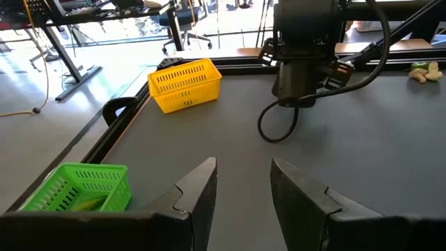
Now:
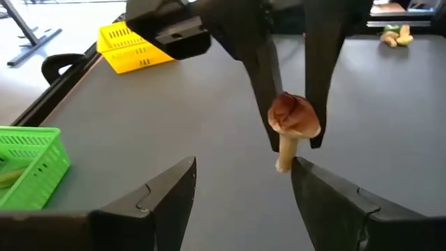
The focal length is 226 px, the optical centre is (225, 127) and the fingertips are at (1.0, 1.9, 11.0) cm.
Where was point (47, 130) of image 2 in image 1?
[117, 168]
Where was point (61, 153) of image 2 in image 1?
[126, 186]
